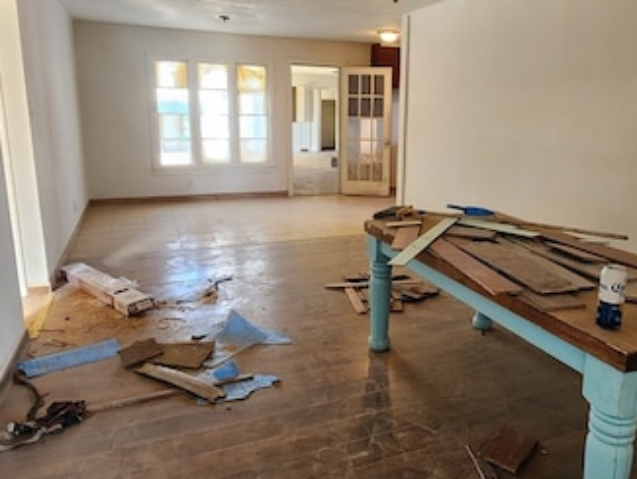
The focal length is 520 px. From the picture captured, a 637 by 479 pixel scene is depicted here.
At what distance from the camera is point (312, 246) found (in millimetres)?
5142

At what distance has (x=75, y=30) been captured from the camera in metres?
6.76

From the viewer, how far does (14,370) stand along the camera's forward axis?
2882 millimetres

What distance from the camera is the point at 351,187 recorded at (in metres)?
7.98

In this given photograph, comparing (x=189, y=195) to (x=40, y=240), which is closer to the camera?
(x=40, y=240)

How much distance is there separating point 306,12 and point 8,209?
140 inches

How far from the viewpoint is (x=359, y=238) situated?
5.39 meters

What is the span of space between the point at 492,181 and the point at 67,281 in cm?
343

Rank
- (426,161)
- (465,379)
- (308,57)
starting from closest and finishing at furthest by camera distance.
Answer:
(465,379) → (426,161) → (308,57)

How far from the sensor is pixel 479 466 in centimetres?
201

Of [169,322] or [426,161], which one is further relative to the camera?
[426,161]

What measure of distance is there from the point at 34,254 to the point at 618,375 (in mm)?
3847

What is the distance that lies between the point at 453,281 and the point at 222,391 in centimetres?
129

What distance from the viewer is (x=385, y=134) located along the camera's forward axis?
777cm

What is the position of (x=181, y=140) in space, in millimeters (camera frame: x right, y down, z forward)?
(-1846, -1406, 7496)

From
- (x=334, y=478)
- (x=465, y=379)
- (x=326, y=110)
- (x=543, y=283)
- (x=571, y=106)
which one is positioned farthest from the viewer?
(x=326, y=110)

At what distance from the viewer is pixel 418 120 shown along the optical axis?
5.26 m

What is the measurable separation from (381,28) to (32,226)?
4505mm

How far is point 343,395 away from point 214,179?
18.4ft

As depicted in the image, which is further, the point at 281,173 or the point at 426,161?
the point at 281,173

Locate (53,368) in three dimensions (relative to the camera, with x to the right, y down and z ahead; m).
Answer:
(-1.34, 0.65, 2.93)

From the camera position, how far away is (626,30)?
2738mm

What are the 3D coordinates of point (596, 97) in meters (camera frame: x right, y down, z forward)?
(1.74, -0.89, 2.99)
